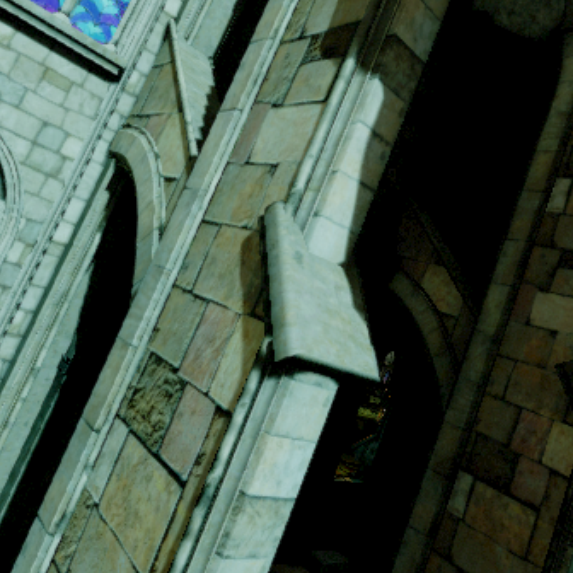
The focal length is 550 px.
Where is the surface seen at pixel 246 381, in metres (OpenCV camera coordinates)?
(-0.25, 0.66, 4.05)

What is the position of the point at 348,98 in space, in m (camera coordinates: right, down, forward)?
(0.54, -1.59, 4.47)

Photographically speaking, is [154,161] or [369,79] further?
[154,161]

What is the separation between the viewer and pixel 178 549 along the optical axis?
13.2 feet

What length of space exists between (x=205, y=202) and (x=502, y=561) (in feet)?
22.1

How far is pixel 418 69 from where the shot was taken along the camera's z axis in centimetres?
463

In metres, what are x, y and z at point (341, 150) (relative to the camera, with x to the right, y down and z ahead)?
(0.47, -1.12, 4.42)

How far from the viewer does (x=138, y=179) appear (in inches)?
292

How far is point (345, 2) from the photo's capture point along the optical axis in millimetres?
4952

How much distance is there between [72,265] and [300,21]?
200 inches

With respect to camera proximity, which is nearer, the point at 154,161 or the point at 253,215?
the point at 253,215

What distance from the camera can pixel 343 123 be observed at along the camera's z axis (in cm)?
446

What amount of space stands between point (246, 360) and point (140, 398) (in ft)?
4.98

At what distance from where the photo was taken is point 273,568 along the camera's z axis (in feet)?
36.6

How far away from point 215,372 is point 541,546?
5963mm

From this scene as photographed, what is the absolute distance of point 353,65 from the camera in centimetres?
447

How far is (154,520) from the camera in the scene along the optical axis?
14.8ft

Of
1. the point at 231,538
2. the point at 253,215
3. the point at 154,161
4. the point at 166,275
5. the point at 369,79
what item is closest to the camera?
the point at 231,538

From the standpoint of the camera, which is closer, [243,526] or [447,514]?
[243,526]

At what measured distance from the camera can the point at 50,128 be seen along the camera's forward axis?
28.1 feet

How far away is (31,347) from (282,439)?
18.9 ft

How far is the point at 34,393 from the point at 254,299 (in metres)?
5.45

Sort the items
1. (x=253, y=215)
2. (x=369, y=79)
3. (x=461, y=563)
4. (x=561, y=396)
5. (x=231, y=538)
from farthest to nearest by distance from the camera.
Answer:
(x=461, y=563) > (x=561, y=396) > (x=253, y=215) > (x=369, y=79) > (x=231, y=538)
